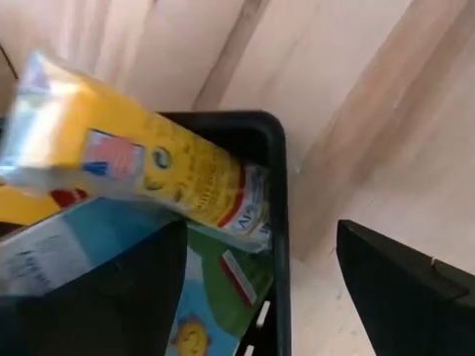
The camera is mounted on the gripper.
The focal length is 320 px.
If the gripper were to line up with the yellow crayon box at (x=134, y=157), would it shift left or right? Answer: Left, as far as I can tell.
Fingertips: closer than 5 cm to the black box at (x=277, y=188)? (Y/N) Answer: Y.
